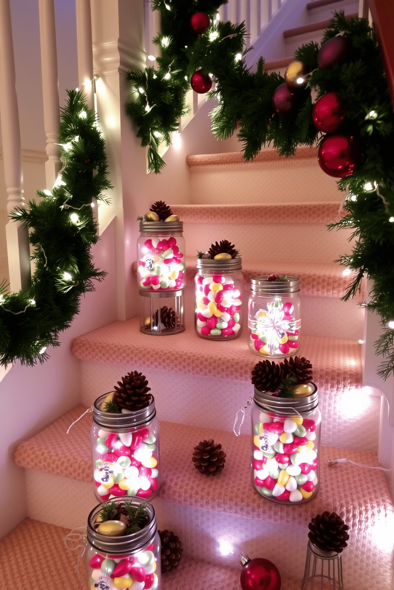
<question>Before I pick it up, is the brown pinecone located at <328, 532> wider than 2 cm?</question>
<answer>yes</answer>
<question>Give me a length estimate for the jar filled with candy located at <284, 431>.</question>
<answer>Roughly 21 cm at its longest.</answer>
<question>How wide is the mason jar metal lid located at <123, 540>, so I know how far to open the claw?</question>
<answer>Approximately 9 cm.</answer>
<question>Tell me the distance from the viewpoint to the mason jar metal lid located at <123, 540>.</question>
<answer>About 70 cm.</answer>
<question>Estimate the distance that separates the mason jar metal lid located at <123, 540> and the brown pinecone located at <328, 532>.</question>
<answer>About 28 cm apart.</answer>
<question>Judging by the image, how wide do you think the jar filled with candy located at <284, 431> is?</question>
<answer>My estimate is 10 cm.</answer>
